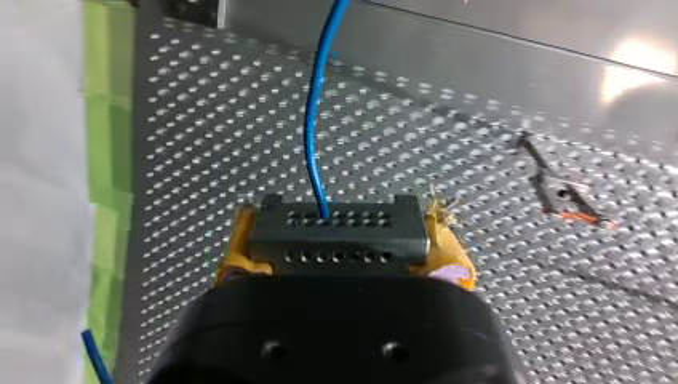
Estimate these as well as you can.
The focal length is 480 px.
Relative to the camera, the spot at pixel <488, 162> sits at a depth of 43.4 centimeters.
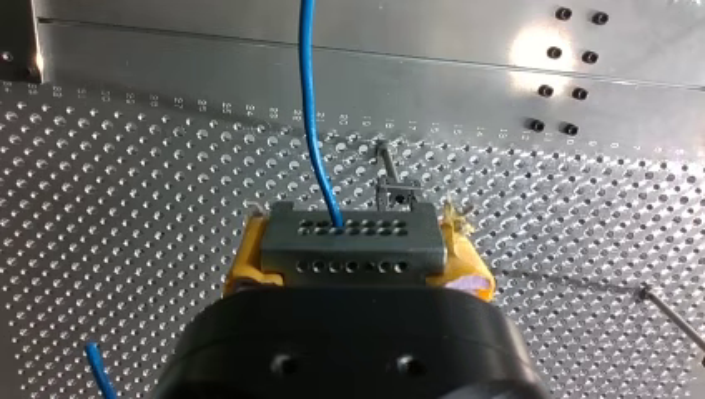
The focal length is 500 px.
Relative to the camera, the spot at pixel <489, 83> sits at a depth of 41.7 centimeters.
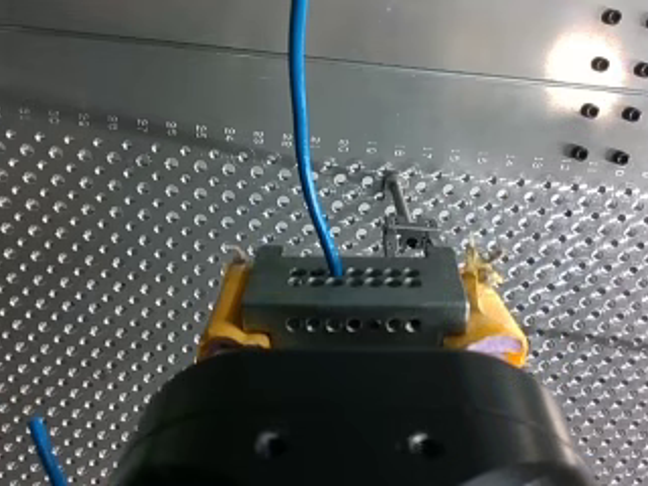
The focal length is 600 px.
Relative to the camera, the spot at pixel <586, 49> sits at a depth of 39.8 centimeters.
